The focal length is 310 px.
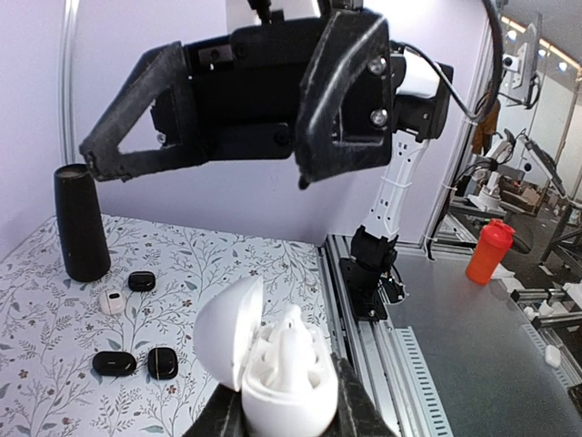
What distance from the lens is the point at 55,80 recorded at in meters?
0.572

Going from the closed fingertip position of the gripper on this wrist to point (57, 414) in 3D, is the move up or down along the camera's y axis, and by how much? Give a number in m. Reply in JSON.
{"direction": "down", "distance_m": 0.212}

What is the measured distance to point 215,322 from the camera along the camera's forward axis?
7.2 centimetres

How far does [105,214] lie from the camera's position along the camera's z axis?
2.375 feet

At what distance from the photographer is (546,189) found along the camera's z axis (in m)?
3.872

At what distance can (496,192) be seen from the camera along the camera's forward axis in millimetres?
1188

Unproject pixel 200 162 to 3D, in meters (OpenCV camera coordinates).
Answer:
(-0.046, -0.027, 0.157)

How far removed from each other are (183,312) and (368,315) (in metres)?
0.339

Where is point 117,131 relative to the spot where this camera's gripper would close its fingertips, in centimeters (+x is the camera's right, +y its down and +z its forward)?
(-6.2, -8.2, 0.5)

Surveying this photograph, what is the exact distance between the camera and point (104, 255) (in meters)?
0.517

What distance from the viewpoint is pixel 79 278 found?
1.605ft

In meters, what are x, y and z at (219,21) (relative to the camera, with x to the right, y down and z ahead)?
(-0.148, -0.416, 0.571)

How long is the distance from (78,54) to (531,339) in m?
1.294

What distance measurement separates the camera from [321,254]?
760 millimetres

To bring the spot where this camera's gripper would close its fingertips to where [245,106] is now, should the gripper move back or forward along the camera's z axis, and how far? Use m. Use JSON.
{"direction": "forward", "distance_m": 0.055}

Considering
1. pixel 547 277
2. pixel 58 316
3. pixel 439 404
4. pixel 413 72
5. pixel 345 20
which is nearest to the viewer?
pixel 345 20

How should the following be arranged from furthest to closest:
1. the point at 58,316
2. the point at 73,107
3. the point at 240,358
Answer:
the point at 73,107 > the point at 58,316 > the point at 240,358

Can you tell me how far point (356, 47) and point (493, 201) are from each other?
142.8cm

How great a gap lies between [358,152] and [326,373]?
6.9cm

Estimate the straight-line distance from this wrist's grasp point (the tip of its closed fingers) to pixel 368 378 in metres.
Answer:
0.415

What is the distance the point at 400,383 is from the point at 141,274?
49.3 centimetres

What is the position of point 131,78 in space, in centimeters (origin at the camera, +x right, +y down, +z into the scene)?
(-6.6, -5.7, 11.0)

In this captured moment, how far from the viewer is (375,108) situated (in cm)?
11.6

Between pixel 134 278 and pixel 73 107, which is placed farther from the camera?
pixel 73 107

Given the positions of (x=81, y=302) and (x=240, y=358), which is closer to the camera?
(x=240, y=358)

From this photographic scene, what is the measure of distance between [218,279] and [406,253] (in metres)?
0.503

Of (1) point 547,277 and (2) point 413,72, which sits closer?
(2) point 413,72
